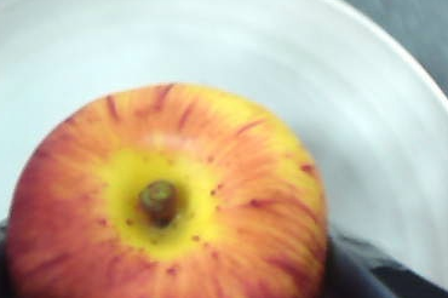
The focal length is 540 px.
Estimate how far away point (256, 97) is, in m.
0.189
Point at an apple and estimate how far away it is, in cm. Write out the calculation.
Position in the image: (166, 235)
Edge pixels: (8, 254), (325, 232)
Apparent size = sqrt((325 - 8)^2 + (254 - 232)^2) = 318 px
True size ≈ 6.1 cm
Depth = focal length * true size / apparent size = 540 * 6.1 / 318 = 10.4 cm
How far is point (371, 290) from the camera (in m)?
0.102
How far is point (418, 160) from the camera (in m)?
0.165
